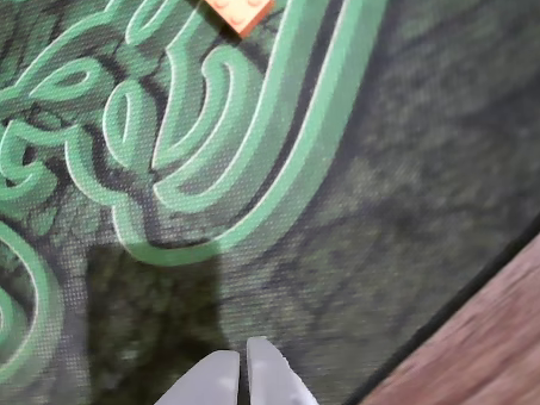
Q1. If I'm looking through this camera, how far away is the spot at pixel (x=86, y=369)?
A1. 0.173m

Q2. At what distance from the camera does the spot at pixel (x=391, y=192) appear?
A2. 0.161m

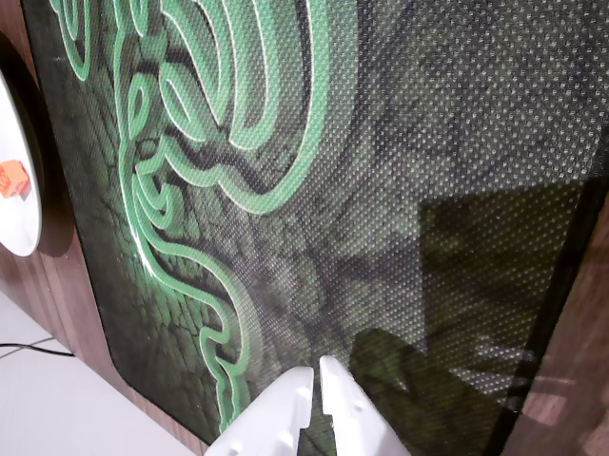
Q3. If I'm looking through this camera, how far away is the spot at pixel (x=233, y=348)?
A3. 0.186m

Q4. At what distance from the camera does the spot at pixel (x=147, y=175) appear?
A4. 0.177m

